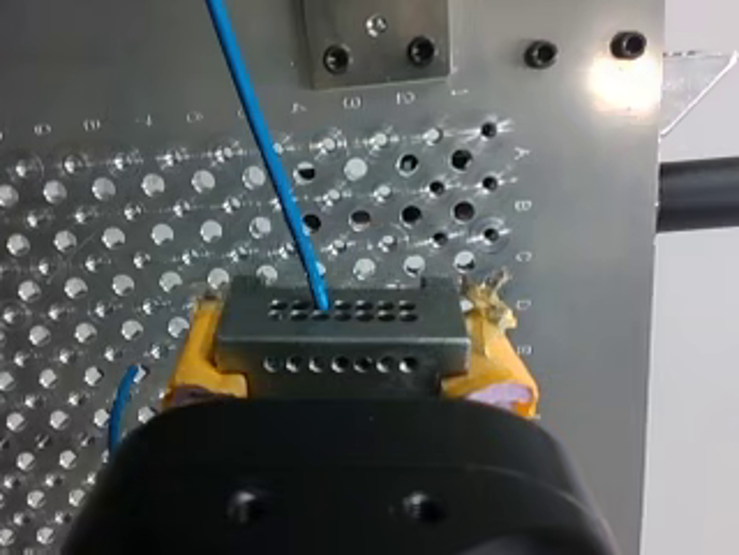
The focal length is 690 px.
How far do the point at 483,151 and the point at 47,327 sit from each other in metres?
0.196

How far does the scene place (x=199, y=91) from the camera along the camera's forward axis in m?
0.265

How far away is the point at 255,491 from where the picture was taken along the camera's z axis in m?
0.076

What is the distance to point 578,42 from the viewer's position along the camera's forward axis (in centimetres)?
27.4

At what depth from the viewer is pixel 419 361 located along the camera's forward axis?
11.9 centimetres

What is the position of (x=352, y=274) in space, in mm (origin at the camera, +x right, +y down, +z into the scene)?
(-7, -1, 287)

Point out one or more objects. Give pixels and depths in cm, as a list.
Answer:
- connector (338, 336): 11.7 cm

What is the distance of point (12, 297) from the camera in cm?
28.8

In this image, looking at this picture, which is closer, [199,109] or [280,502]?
[280,502]

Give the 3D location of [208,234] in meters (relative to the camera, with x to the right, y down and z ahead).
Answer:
(-0.065, -0.017, 0.280)

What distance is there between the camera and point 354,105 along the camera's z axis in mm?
267

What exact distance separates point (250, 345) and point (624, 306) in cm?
22.8

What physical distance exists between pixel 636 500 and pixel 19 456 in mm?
287

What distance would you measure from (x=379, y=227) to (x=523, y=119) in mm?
71

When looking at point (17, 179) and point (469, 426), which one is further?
point (17, 179)

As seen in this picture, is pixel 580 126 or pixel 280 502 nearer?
pixel 280 502

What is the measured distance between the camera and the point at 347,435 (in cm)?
8.5

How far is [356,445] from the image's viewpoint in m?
0.084
